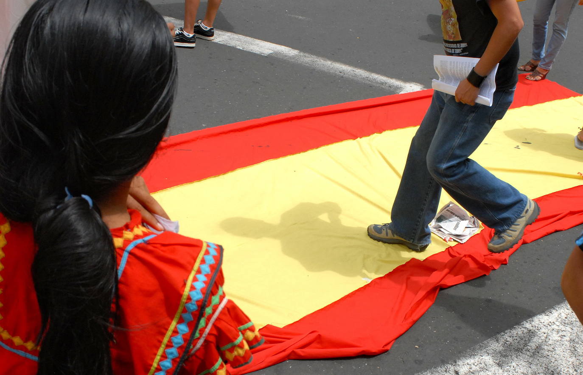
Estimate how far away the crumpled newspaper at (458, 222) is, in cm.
314.5
